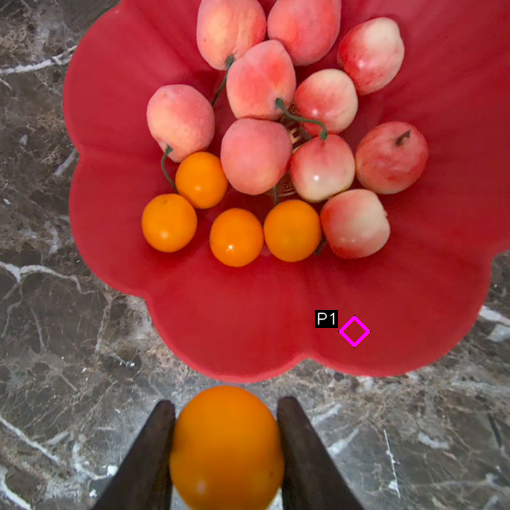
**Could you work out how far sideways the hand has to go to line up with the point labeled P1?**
6.2cm right

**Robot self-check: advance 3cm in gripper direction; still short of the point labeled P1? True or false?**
true

